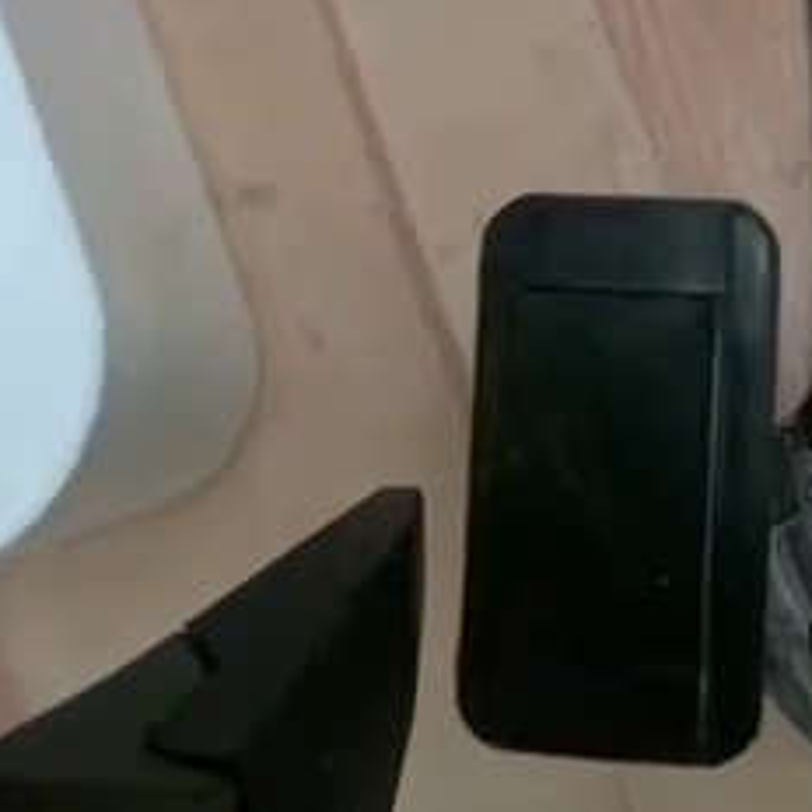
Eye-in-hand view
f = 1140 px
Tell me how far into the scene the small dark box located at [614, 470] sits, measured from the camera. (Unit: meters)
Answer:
0.114 m
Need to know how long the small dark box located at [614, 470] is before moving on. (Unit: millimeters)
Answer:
56 mm
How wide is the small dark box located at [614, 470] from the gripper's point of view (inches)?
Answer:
1.3 in
